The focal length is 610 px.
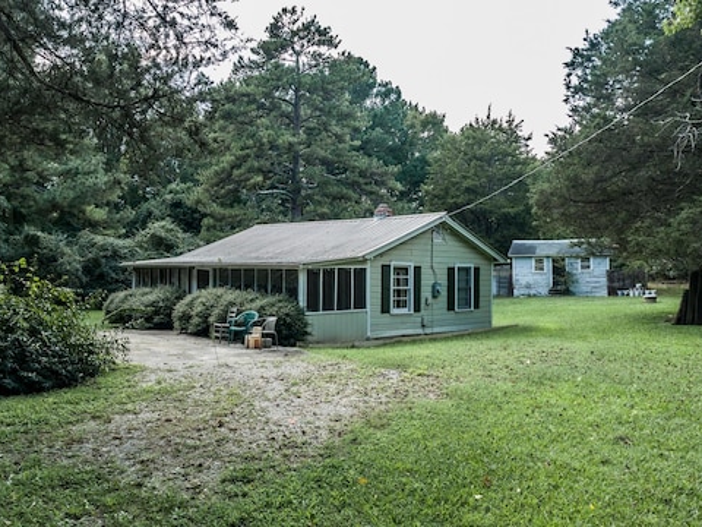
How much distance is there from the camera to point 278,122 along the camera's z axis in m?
30.7

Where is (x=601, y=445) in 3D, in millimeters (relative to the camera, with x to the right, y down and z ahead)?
(2201, 1601, 5484)

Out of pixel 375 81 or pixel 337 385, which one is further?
pixel 375 81

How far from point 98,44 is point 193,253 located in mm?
15564

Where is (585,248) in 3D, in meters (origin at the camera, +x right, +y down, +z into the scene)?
(8.51, -0.56, 22.64)

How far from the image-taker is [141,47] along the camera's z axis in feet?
16.2

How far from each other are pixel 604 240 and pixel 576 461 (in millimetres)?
18034

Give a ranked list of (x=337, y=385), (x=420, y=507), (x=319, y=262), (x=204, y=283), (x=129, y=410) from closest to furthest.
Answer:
(x=420, y=507) → (x=129, y=410) → (x=337, y=385) → (x=319, y=262) → (x=204, y=283)

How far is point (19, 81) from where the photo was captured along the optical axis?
491cm

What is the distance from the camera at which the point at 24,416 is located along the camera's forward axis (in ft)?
20.1

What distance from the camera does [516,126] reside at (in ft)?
137

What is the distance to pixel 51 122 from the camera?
17.2ft

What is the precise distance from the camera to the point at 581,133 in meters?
19.0

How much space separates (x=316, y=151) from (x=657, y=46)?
15877mm

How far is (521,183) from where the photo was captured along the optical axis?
1580 inches

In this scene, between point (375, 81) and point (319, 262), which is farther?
point (375, 81)

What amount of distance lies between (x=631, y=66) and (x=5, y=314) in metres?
17.7

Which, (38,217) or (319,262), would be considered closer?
(319,262)

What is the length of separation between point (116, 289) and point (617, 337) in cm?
2083

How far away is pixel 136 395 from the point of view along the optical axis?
287 inches

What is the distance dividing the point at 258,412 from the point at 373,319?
29.0 ft

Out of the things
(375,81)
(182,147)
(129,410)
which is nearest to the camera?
(182,147)

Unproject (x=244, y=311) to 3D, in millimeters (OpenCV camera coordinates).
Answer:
(-2503, 1118, 14311)
